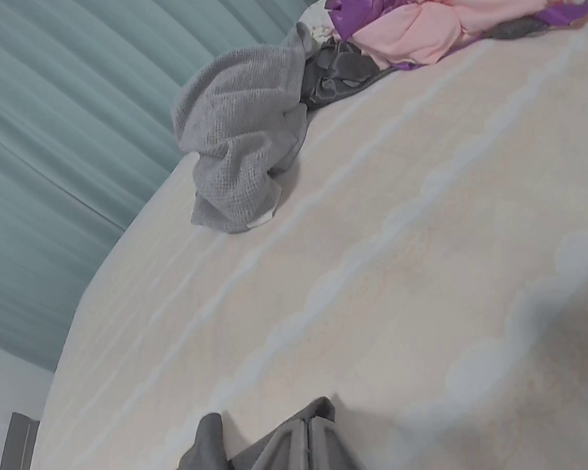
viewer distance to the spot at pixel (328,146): 0.238 meters
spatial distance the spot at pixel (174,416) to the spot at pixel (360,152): 0.234 meters
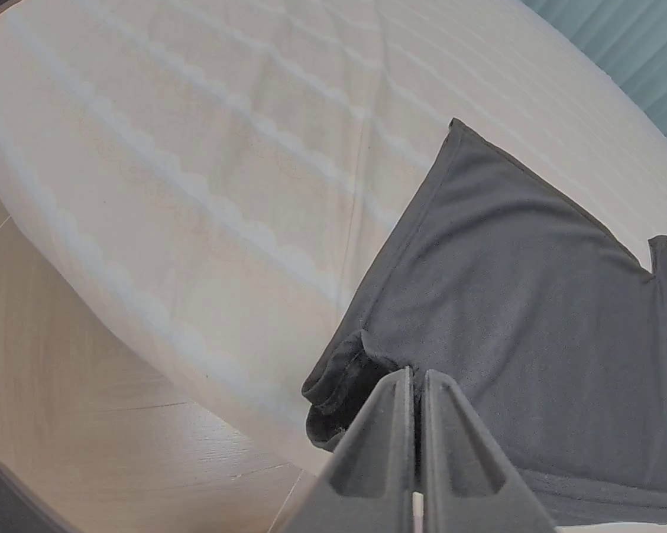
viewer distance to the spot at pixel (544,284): 0.235 meters
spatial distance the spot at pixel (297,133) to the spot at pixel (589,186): 0.413 meters
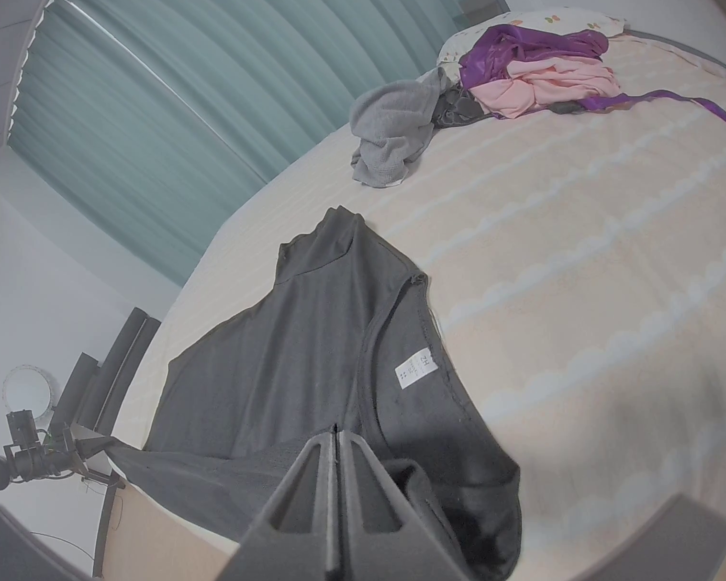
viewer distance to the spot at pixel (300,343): 0.265 meters
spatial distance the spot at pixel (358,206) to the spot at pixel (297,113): 1.335 meters
